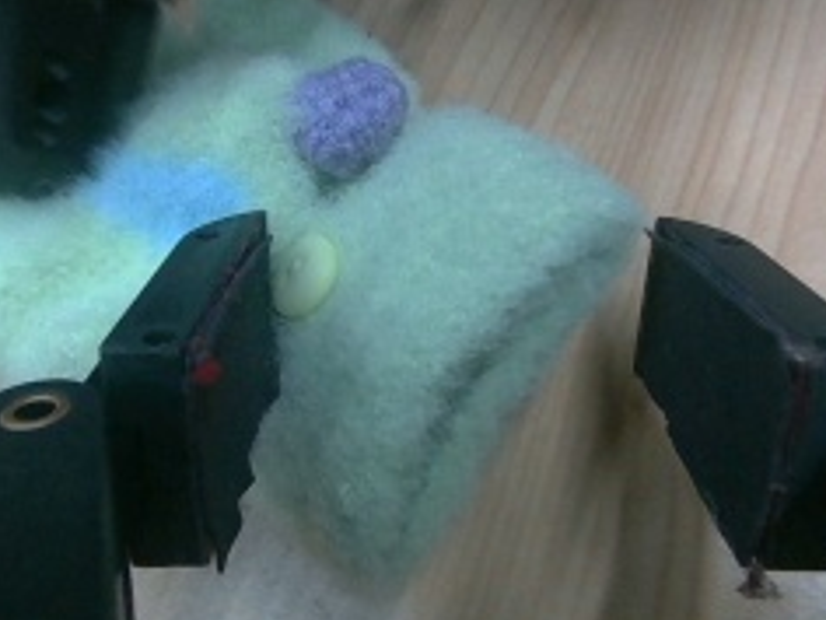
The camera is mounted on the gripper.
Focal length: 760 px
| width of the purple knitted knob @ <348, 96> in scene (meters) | 0.019 |
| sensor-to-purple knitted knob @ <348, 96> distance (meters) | 0.117 |
